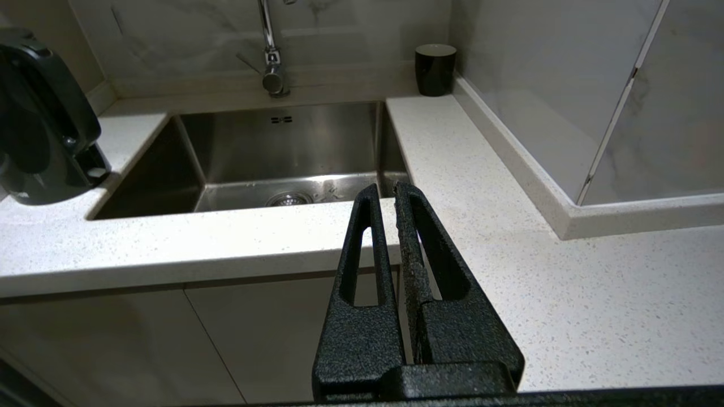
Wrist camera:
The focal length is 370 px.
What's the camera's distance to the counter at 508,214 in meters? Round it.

0.50 metres

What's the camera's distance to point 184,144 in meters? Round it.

0.86 metres

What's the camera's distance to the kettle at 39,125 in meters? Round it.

0.50 metres

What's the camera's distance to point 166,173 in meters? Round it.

0.77 metres

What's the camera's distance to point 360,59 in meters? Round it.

0.87 metres

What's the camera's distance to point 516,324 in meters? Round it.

0.37 metres

